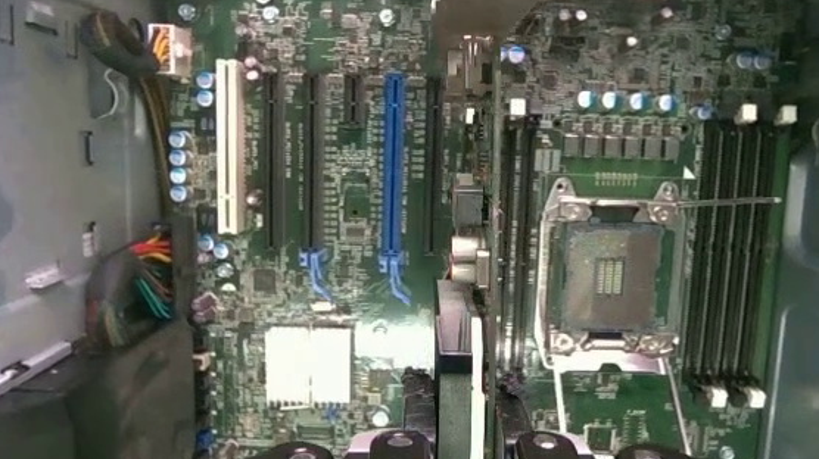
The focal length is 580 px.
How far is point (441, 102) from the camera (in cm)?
29.3
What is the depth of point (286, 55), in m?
0.293
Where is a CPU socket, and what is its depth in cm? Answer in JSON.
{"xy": [610, 277], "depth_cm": 30.8}
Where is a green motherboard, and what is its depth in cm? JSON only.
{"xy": [339, 196], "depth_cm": 30.2}
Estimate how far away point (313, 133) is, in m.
0.292
